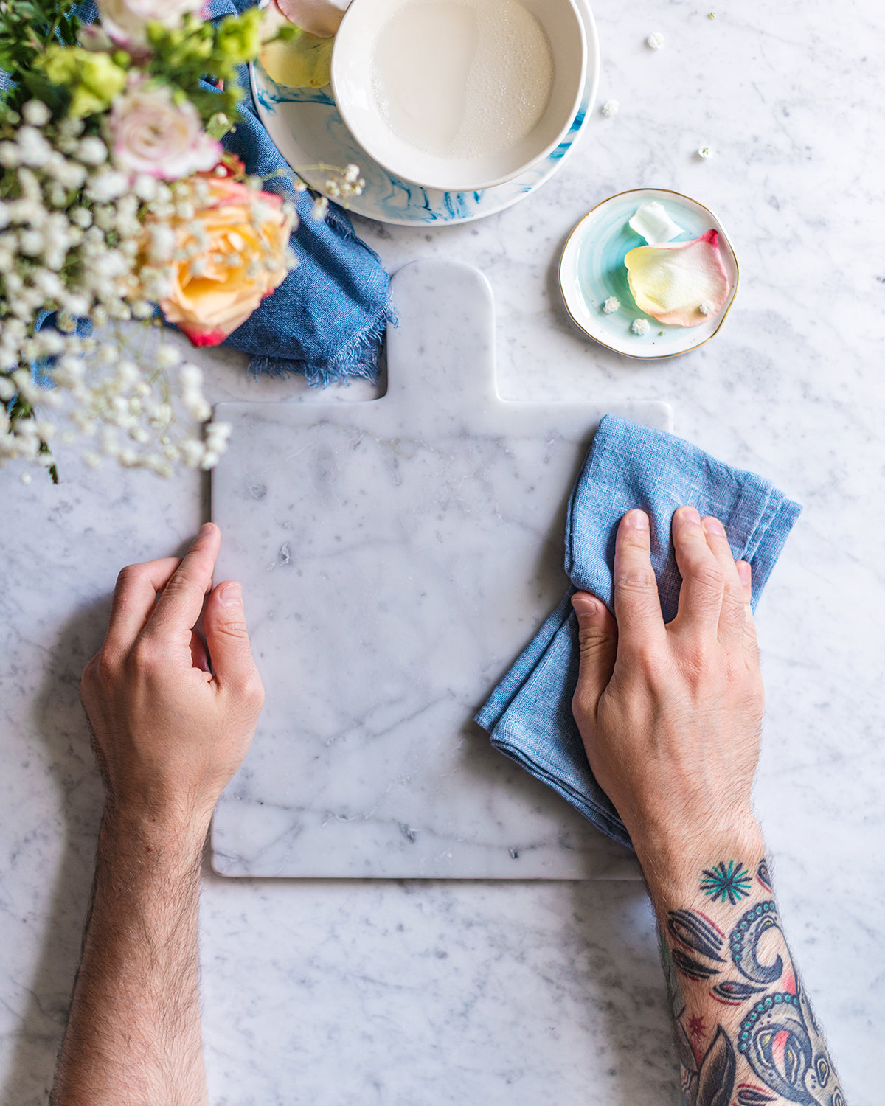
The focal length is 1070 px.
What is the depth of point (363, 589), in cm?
66.8
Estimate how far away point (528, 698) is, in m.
0.651
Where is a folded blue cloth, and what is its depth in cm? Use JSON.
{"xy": [592, 564], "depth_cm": 64.4}
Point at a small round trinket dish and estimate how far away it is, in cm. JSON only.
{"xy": [611, 283], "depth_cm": 66.8}
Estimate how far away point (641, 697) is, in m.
0.627
